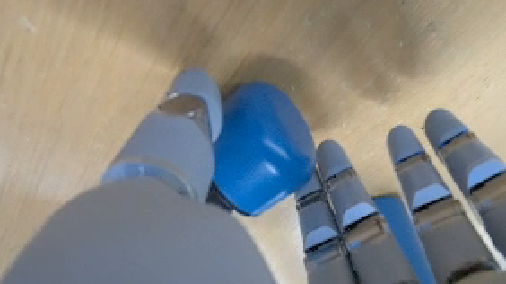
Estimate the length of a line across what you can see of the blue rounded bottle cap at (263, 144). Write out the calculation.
True size ~ 4.4 cm
Opposite edges: (263, 83), (263, 211)
Size in the image = 211 - 83 = 128 px
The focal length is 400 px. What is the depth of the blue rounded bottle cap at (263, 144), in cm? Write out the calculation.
Depth = focal length * true size / size in the image = 400 * 4.4 / 128 = 13.8 cm
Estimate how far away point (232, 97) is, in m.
0.148
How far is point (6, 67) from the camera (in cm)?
12.4
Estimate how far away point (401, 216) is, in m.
0.285
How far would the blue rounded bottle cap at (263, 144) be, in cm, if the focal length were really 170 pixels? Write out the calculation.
Depth = focal length * true size / size in the image = 170 * 4.4 / 128 = 5.8 cm
